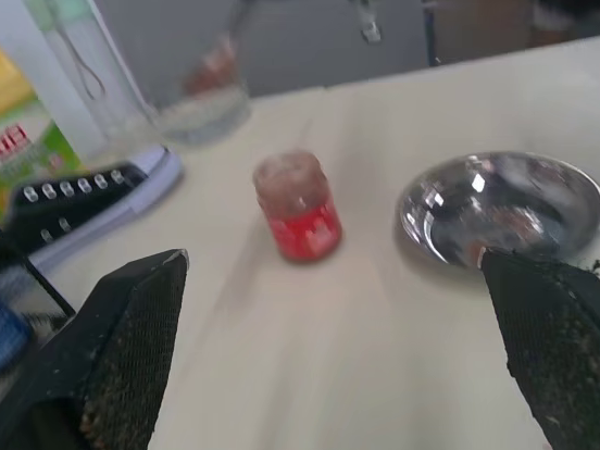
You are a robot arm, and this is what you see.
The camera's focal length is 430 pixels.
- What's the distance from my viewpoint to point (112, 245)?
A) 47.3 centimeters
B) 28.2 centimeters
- A)
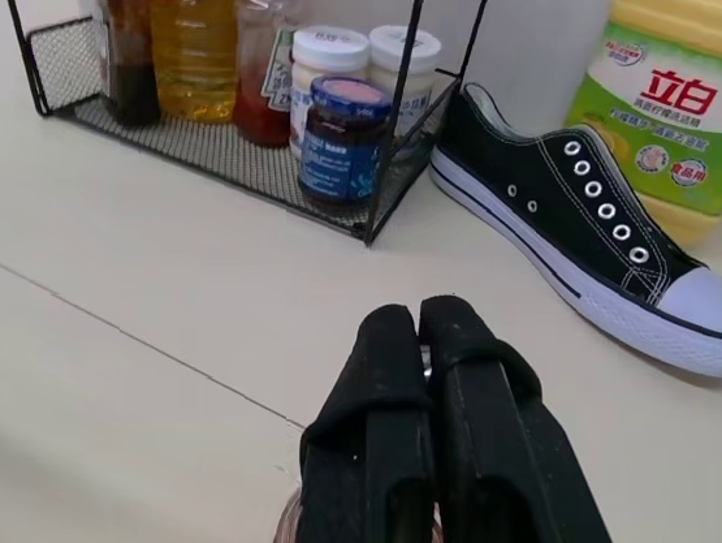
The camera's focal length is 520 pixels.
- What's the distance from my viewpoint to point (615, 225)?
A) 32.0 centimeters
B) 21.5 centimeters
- A)
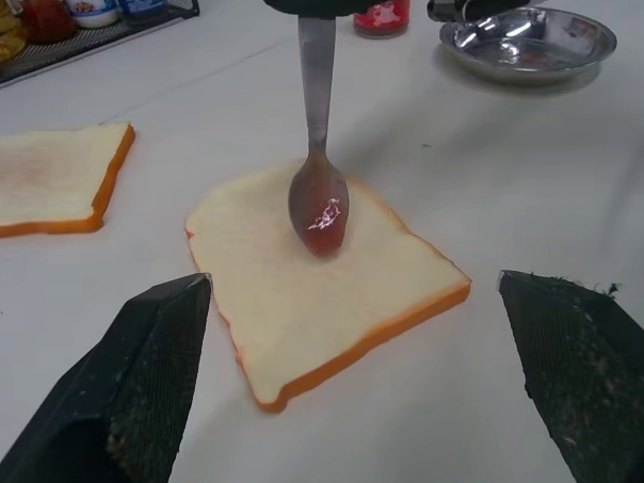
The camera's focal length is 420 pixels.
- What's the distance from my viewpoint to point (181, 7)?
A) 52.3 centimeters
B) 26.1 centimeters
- A)
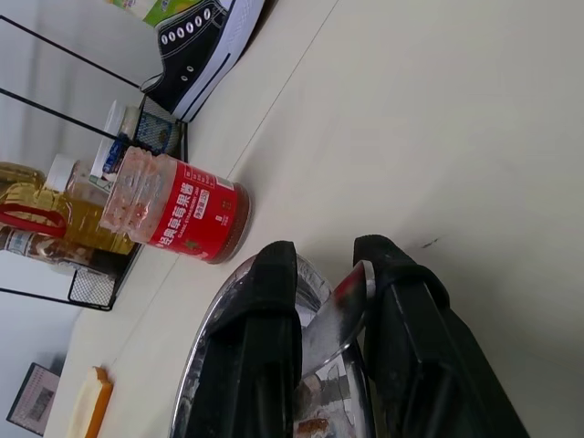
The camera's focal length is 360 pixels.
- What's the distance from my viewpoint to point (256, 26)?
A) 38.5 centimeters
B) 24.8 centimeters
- A)
